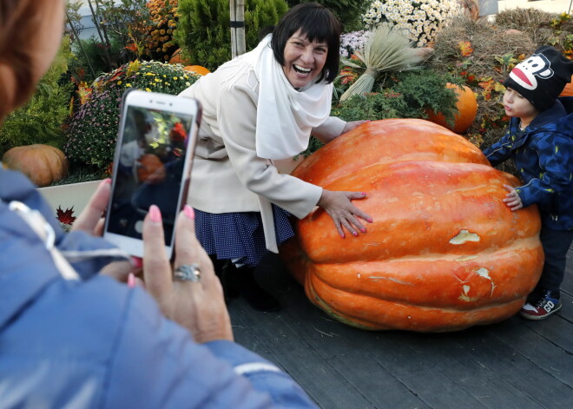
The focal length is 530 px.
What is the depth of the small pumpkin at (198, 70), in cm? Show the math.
Edges: (185, 66), (208, 73)
True size: about 21.4 cm
Apparent size = sqrt((208 - 185)^2 + (73 - 66)^2) = 24 px
Distance = focal length * true size / apparent size = 530 * 21.4 / 24 = 472.6 cm
